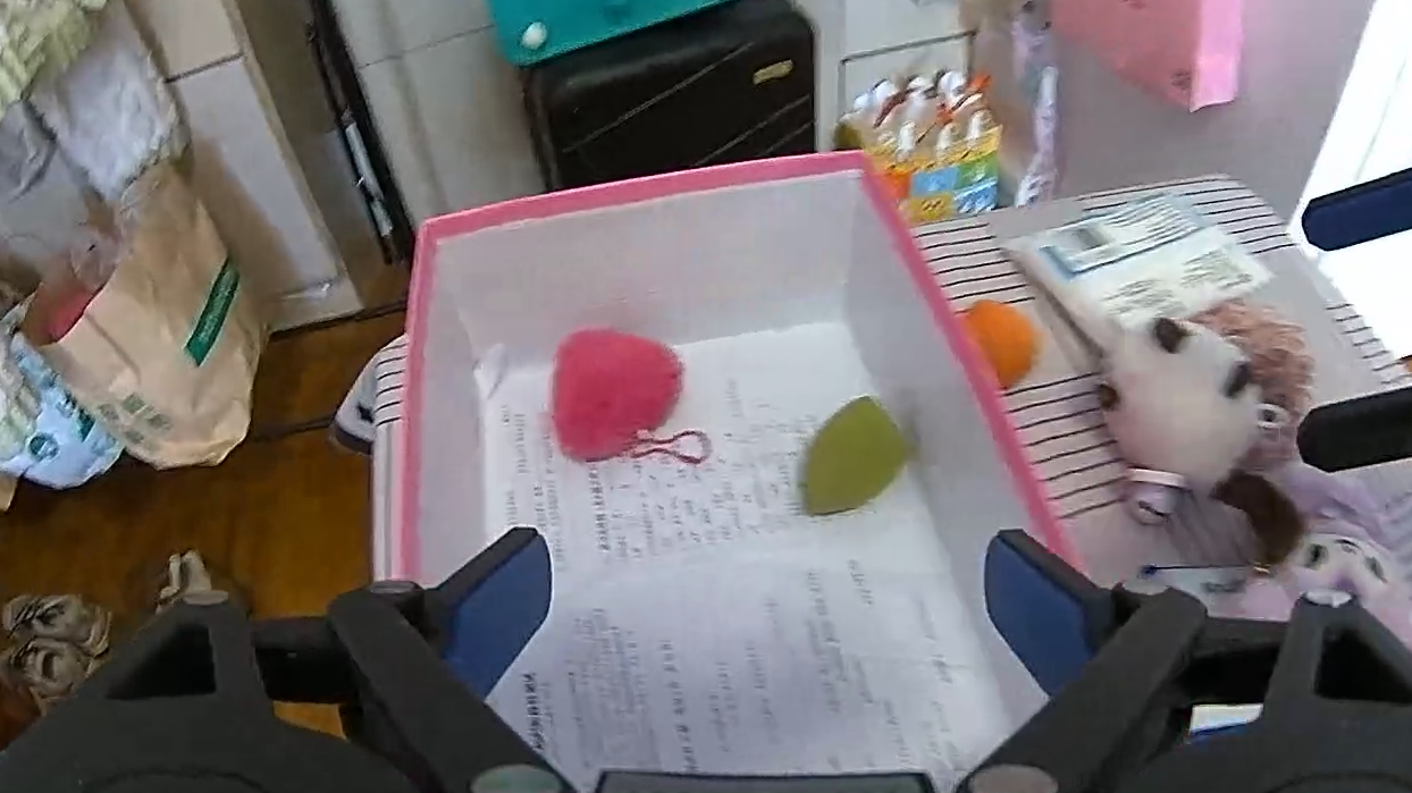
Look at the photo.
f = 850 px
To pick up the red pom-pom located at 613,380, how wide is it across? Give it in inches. I'd estimate 2.3 inches.
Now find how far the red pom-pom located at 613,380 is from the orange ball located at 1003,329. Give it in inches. About 7.5 inches apart.
